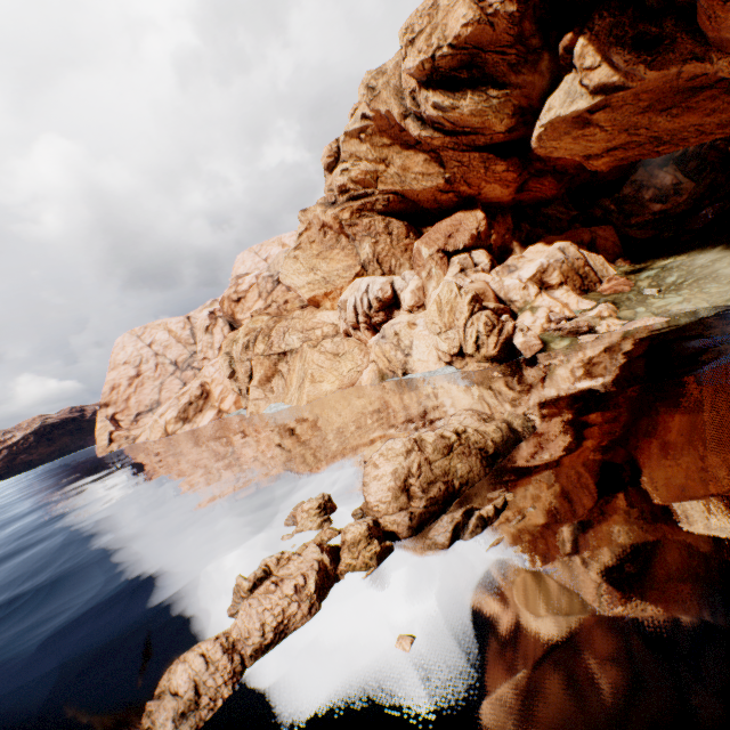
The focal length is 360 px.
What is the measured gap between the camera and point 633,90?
24797 millimetres

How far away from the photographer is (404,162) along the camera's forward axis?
43.5 meters

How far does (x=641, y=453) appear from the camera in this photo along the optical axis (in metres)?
12.3

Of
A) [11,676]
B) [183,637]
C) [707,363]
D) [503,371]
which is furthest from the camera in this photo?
[503,371]

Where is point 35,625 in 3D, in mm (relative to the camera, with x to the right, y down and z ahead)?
(-13953, 11051, 15477)

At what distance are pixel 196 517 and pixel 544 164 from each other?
4429 centimetres

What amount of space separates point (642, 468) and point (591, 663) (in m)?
7.09

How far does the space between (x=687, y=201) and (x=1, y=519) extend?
9433 centimetres

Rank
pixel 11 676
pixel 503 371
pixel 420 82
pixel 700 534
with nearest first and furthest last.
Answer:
pixel 700 534
pixel 11 676
pixel 503 371
pixel 420 82

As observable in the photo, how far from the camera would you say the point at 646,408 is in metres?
15.2

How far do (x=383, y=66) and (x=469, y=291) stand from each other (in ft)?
91.1

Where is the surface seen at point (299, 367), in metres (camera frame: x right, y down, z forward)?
(-9.85, 0.43, 54.84)

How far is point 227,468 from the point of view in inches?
1187

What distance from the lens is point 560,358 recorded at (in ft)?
88.9

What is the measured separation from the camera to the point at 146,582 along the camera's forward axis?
1574 cm

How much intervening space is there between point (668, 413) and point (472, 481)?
26.7ft

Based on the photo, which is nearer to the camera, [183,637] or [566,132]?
[183,637]

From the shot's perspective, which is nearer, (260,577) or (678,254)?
(260,577)

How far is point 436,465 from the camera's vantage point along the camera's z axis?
13.7 m

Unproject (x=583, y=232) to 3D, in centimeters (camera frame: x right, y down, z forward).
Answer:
(2455, -1494, 4103)

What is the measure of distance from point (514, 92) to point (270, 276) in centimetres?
5918

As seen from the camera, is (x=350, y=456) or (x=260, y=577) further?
(x=350, y=456)

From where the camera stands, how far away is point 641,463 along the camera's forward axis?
38.7 feet
